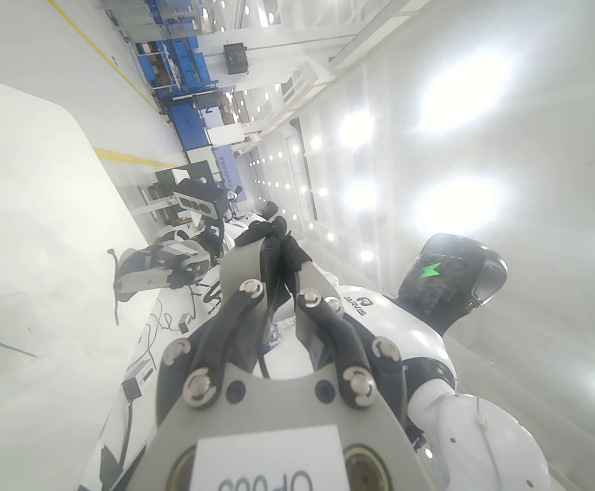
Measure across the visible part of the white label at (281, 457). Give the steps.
Physical size ≈ 3.3 cm
Edge pixels: (195, 457), (342, 457)
Size in pixels = 342 − 195 = 147 px
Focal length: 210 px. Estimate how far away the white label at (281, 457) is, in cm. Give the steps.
Depth = focal length × physical size / size in pixels = 210 × 3.3 / 147 = 4.7 cm
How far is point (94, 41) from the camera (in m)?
2.601
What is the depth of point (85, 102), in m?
1.985
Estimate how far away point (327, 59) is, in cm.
439.6
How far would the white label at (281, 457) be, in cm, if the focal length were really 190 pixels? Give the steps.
Depth = focal length × physical size / size in pixels = 190 × 3.3 / 147 = 4.3 cm
